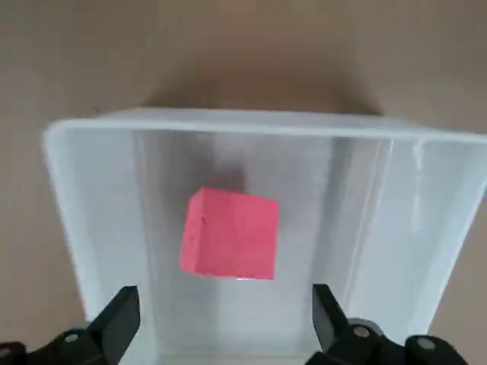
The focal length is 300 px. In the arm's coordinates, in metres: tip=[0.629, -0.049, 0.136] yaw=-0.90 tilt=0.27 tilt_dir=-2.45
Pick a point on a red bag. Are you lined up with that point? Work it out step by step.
Red bag: pixel (229, 235)
Where the gripper would land: (233, 217)
Gap right in the picture ≈ -0.003 m
Gap up in the picture ≈ -0.010 m
Picture right, in the arm's axes = (cos(yaw), sin(yaw)) = (cos(-0.90), sin(-0.90)) = (0.622, -0.783)
Picture up, in the arm's axes = (-sin(yaw), cos(yaw)) = (0.783, 0.622)
Move = gap right × picture right + gap up × picture up = -0.003 × (0.622, -0.783) + (-0.010) × (0.783, 0.622) = (-0.010, -0.004) m
Target = tip + move = (0.629, -0.049) + (-0.010, -0.004) = (0.619, -0.053) m
Length of the move = √((-0.010)² + (-0.004)²) = 0.011 m
Lined up (within 0.02 m)? 0.011 < 0.02, so yes
